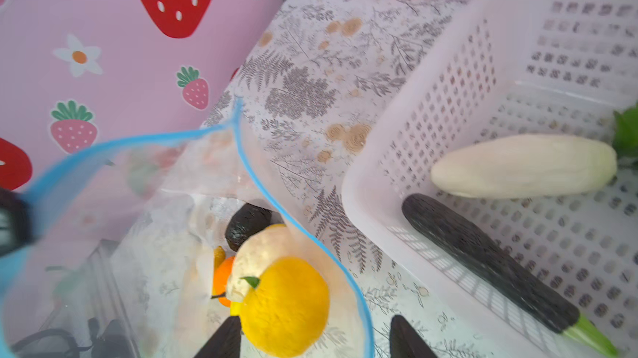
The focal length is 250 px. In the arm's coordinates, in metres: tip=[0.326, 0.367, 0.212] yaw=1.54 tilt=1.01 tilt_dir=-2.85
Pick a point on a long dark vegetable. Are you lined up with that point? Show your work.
Long dark vegetable: pixel (487, 261)
Going straight down, the gripper lands at: (398, 324)
Offset right in the picture ≈ 0.087 m
Offset up in the picture ≈ 0.046 m
Picture right, in the arm's axes = (cos(yaw), sin(yaw)) = (cos(1.54), sin(1.54)) = (0.031, 1.000)
Picture up, in the arm's axes = (-sin(yaw), cos(yaw)) = (-1.000, 0.031)
Move = offset right * picture right + offset up * picture up = 0.087 * (0.031, 1.000) + 0.046 * (-1.000, 0.031) = (-0.043, 0.088) m
Target = tip + move = (0.326, 0.367) + (-0.043, 0.088) = (0.283, 0.455) m
Distance to move = sqrt((-0.043)^2 + 0.088^2) = 0.098 m
Lined up (within 0.02 m)? 0.098 >= 0.02, so no
